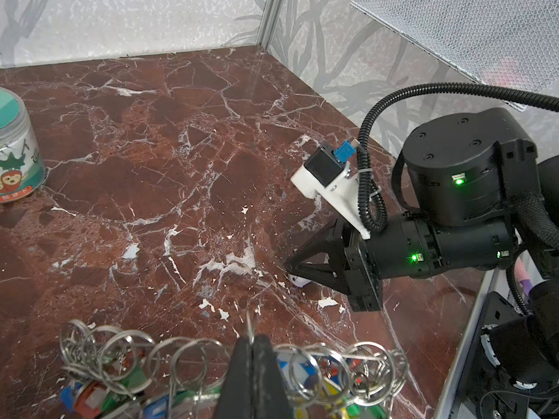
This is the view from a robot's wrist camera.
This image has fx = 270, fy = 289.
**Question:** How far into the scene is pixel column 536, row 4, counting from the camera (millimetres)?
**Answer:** 464 mm

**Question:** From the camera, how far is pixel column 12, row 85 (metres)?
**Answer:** 0.366 m

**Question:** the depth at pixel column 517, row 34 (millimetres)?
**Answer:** 488 mm

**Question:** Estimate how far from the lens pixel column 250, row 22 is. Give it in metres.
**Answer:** 0.733 m

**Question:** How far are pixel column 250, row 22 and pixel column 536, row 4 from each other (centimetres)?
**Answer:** 58.4 cm

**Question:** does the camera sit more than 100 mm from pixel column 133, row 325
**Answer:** yes

